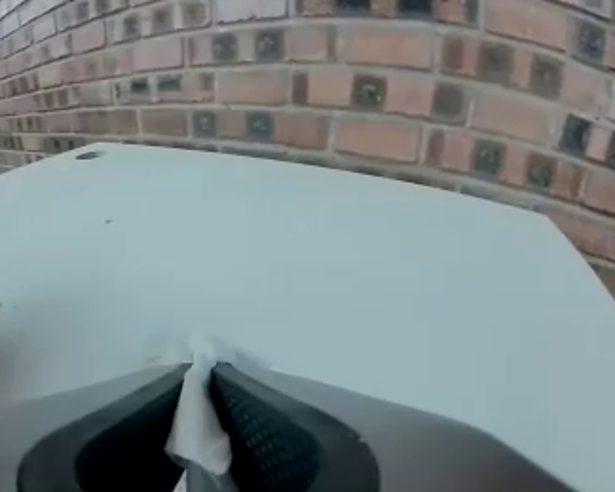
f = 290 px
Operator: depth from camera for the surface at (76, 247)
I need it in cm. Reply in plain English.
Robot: Its depth is about 17.4cm.
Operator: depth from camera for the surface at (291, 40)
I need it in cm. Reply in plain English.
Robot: Its depth is about 34.5cm.
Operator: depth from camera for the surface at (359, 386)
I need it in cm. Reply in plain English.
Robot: Its depth is about 13.2cm.
